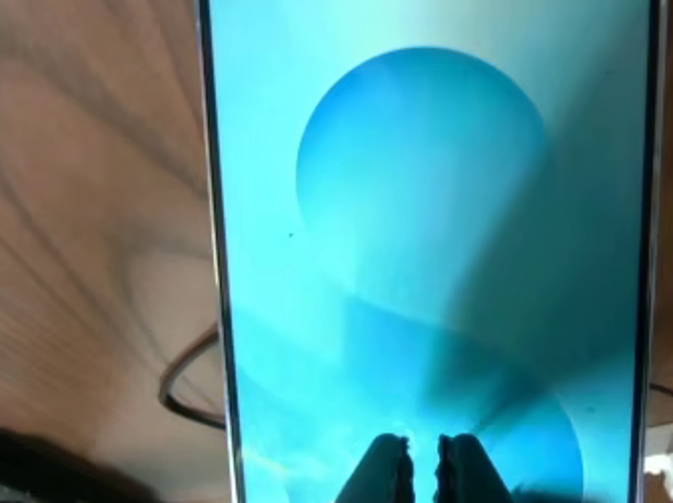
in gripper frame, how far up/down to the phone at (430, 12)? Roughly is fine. 6 cm up
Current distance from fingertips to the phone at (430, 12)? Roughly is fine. 7 cm
